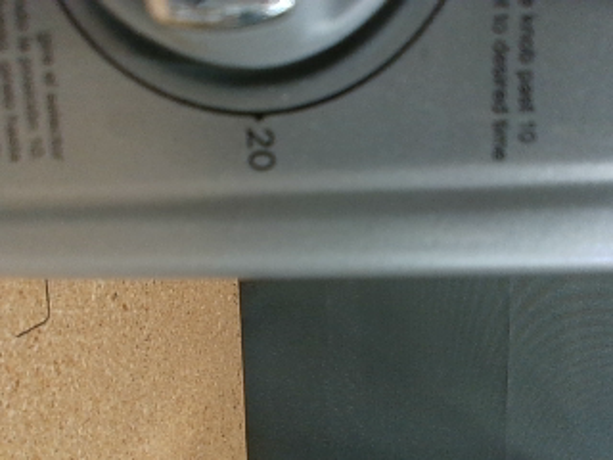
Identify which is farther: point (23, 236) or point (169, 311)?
point (169, 311)

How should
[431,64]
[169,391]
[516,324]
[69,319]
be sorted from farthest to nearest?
[516,324], [169,391], [69,319], [431,64]

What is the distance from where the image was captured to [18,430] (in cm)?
19.4

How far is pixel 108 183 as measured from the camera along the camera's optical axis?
0.198 ft

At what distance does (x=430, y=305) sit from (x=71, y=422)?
10.14 inches

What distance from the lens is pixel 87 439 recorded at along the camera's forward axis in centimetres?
23.5

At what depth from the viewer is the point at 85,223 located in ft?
0.20

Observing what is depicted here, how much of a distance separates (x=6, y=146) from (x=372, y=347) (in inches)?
15.17

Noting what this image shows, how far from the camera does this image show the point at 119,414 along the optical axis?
0.26 meters

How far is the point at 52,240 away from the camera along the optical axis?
6.2 cm

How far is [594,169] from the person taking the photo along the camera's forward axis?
57mm

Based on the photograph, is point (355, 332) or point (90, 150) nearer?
point (90, 150)

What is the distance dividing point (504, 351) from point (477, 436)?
67mm

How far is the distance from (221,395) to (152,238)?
358 mm

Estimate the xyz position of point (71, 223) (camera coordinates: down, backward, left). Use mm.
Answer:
(0, -62, 26)

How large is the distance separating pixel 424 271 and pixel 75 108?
39 millimetres

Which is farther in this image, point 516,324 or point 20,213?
point 516,324

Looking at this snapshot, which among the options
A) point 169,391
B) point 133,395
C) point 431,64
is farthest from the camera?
point 169,391

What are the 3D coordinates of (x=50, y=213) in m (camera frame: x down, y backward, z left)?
(-0.001, -0.062, 0.028)

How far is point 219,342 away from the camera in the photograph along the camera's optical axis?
1.293 ft

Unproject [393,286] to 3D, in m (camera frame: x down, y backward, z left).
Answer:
(0.042, -0.417, -0.055)

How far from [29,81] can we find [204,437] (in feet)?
1.12

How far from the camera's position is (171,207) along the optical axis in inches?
2.37
